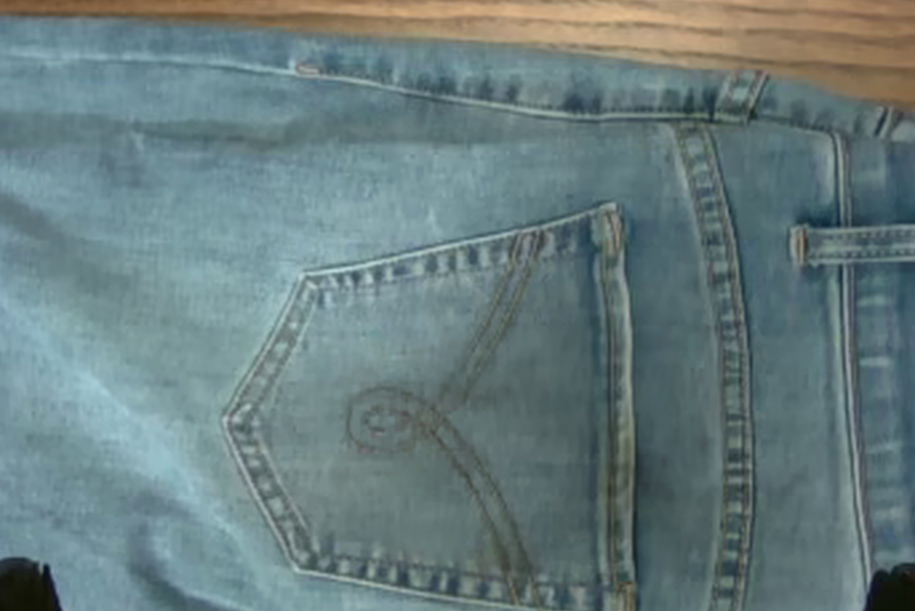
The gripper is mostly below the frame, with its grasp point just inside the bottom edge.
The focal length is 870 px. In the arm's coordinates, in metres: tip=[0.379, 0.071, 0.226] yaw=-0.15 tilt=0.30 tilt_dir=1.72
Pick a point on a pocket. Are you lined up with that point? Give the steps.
Pocket: pixel (428, 417)
Where the gripper would land: (517, 299)
Gap right in the image ≈ -0.033 m
Gap up in the image ≈ -0.047 m
Image right, in the arm's axes = (cos(yaw), sin(yaw)) = (cos(-0.15), sin(-0.15)) = (0.989, -0.149)
Image up, in the arm's axes = (-sin(yaw), cos(yaw)) = (0.149, 0.989)
Move = gap right × image right + gap up × image up = -0.033 × (0.989, -0.149) + (-0.047) × (0.149, 0.989) = (-0.040, -0.042) m
Target = tip + move = (0.379, 0.071) + (-0.040, -0.042) = (0.339, 0.029) m
Length of the move = √((-0.040)² + (-0.042)²) = 0.058 m
Lined up (within 0.02 m)? 0.058 ≥ 0.02, so no
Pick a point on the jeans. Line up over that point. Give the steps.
Jeans: pixel (334, 332)
Where the gripper would land: (517, 299)
Gap right in the image ≈ -0.069 m
Gap up in the image ≈ -0.014 m
Image right, in the arm's axes = (cos(yaw), sin(yaw)) = (cos(-0.15), sin(-0.15)) = (0.989, -0.149)
Image up, in the arm's axes = (-sin(yaw), cos(yaw)) = (0.149, 0.989)
Move = gap right × image right + gap up × image up = -0.069 × (0.989, -0.149) + (-0.014) × (0.149, 0.989) = (-0.070, -0.004) m
Target = tip + move = (0.379, 0.071) + (-0.070, -0.004) = (0.309, 0.067) m
Length of the move = √((-0.070)² + (-0.004)²) = 0.070 m
Lined up before moving (within 0.02 m)? 0.070 ≥ 0.02, so no
